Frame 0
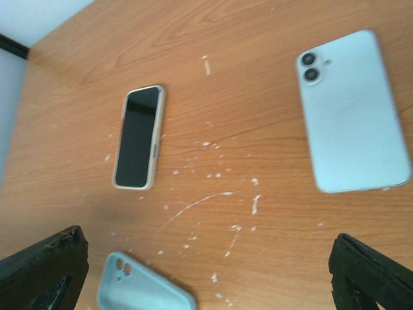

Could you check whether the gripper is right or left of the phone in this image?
left
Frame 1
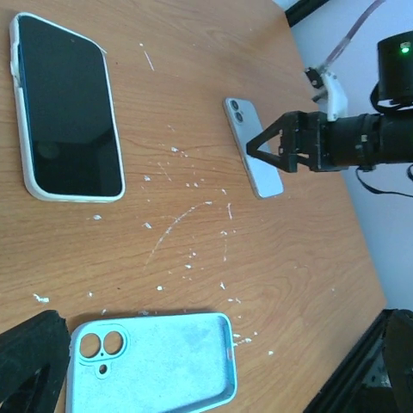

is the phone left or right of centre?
left
